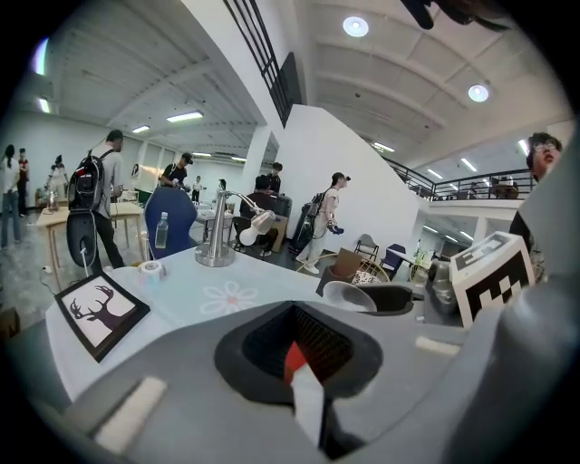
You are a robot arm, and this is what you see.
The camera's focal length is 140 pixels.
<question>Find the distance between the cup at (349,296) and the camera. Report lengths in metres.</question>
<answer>Roughly 0.18 m.</answer>
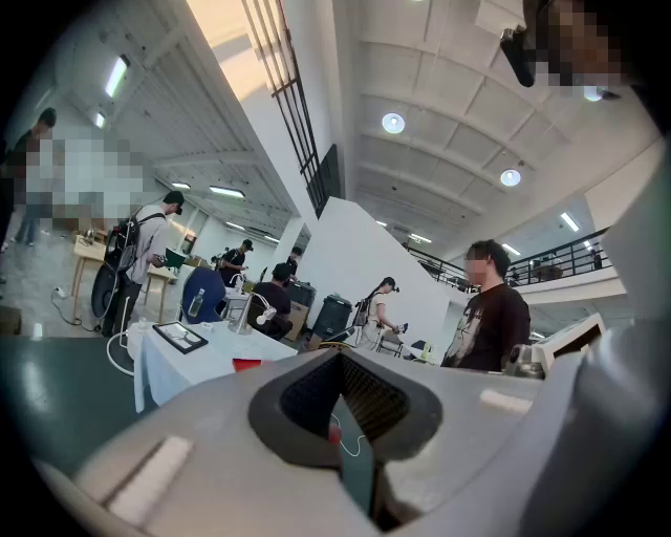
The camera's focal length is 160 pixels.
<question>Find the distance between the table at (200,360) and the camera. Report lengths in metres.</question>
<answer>Roughly 0.42 m.</answer>
